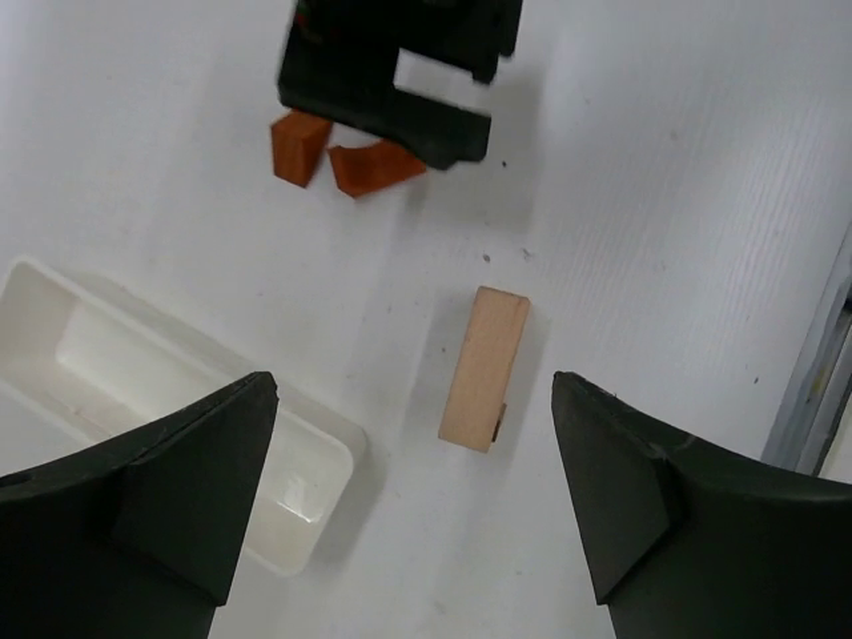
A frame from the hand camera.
In reality, the light tan wooden block seen at (474,409) is 3 cm wide.
The z-distance from the camera to the light tan wooden block seen at (474,409) is 29 cm.
At its longest, the light tan wooden block seen at (474,409) measures roughly 9 cm.
